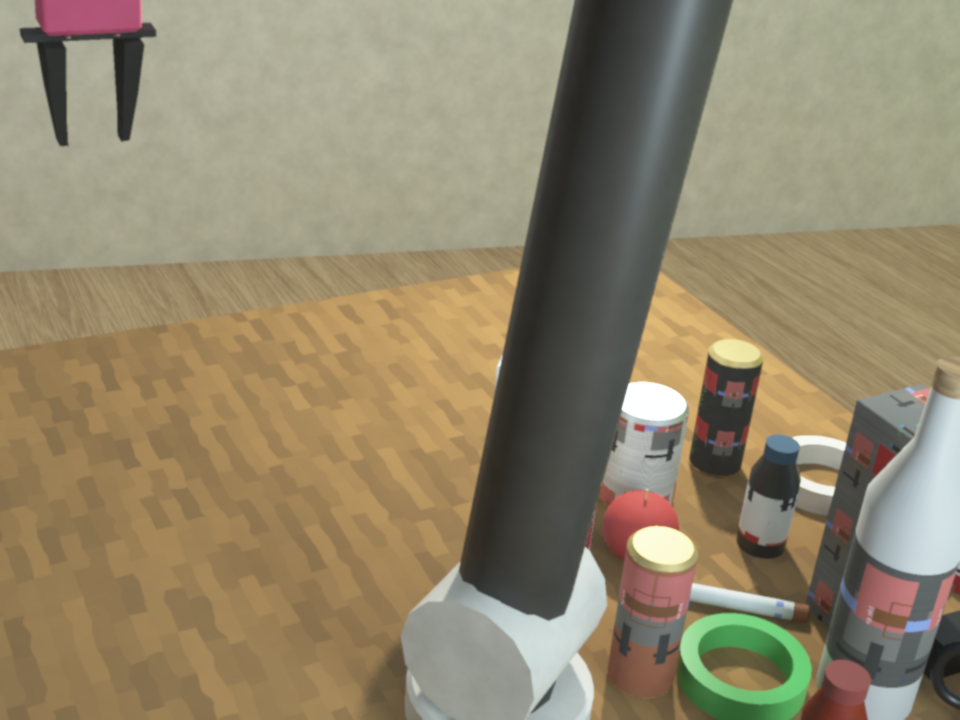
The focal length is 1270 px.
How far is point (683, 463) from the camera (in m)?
1.293
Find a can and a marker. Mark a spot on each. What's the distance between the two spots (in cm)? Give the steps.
Can: pixel (647, 443), depth ≈ 116.1 cm
Marker: pixel (749, 603), depth ≈ 108.9 cm
Difference in the image plane ≈ 15.4 cm
Depth difference = 116.1 - 108.9 = 7.2 cm
Distance = √(difference in the image plane² + depth difference²) = √(15.4² + 7.2²) = 17.0 cm
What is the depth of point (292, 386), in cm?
137.0
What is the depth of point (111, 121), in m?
3.329
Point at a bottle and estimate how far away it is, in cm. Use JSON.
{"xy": [903, 558], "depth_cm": 91.4}
